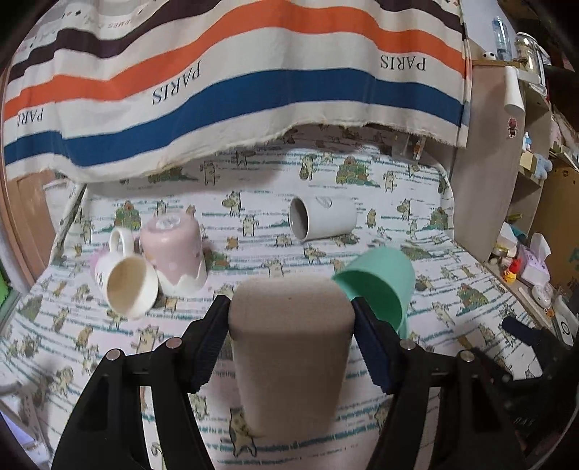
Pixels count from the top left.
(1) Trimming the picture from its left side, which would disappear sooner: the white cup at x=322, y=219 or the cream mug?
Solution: The cream mug
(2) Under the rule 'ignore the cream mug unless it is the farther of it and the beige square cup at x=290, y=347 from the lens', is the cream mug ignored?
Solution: No
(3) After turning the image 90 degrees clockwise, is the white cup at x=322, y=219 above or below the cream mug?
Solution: Below
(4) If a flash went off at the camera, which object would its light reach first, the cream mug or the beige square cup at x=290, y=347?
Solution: The beige square cup
